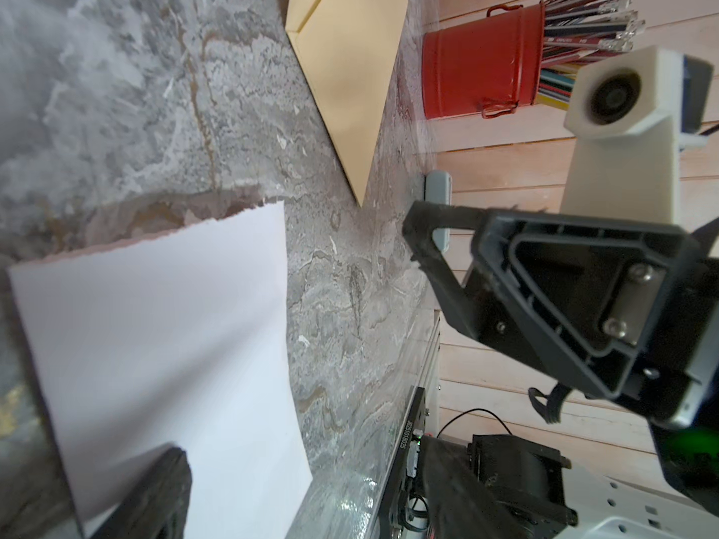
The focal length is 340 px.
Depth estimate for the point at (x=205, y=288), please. 9.6 cm
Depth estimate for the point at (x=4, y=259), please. 5.1 cm
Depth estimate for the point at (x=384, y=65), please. 25.5 cm
